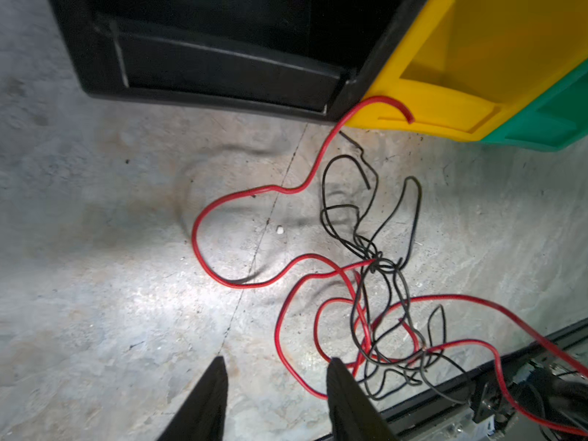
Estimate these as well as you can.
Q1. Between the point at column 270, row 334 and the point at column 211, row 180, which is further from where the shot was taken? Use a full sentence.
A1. As for the point at column 211, row 180 and the point at column 270, row 334, the farther away is the point at column 270, row 334.

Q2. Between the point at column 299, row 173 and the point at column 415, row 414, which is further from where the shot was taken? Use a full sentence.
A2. As for the point at column 415, row 414 and the point at column 299, row 173, the farther away is the point at column 415, row 414.

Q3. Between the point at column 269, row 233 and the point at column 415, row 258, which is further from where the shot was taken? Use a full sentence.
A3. As for the point at column 415, row 258 and the point at column 269, row 233, the farther away is the point at column 415, row 258.

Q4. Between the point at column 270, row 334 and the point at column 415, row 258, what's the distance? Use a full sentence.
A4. The point at column 270, row 334 and the point at column 415, row 258 are 149 mm apart.

